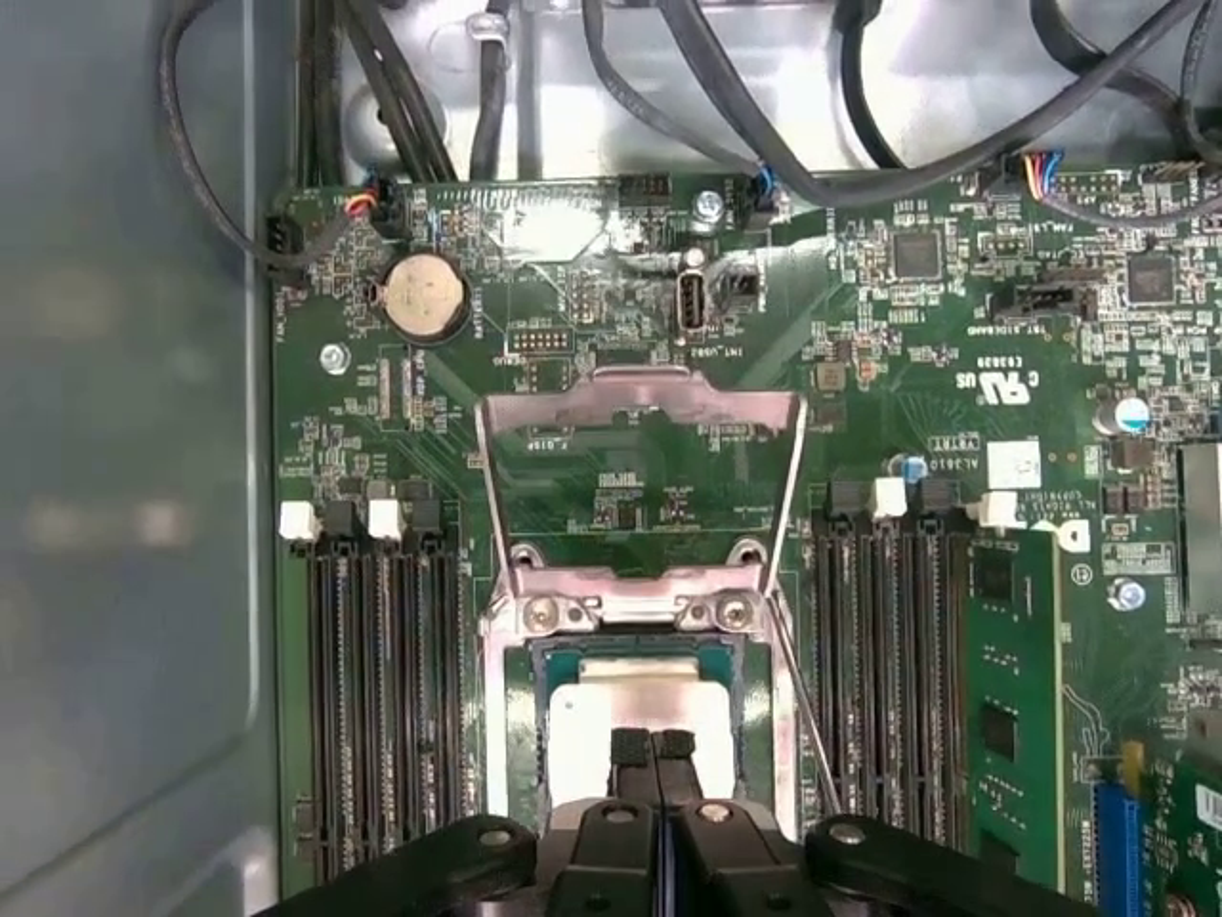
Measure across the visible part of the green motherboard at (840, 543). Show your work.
Actual span ≈ 22.0 cm
Edge pixels: (281, 543), (1209, 543)
Span in the image = 1209 − 281 = 928 px
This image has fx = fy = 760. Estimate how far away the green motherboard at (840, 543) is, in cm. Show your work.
Depth = focal length × actual span ÷ span in the image = 760 × 22.0 ÷ 928 = 18.0 cm
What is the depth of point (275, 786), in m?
0.188
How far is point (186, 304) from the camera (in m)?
0.158
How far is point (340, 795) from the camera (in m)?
0.186
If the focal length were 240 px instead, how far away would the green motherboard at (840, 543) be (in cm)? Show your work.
Depth = focal length × actual span ÷ span in the image = 240 × 22.0 ÷ 928 = 5.7 cm
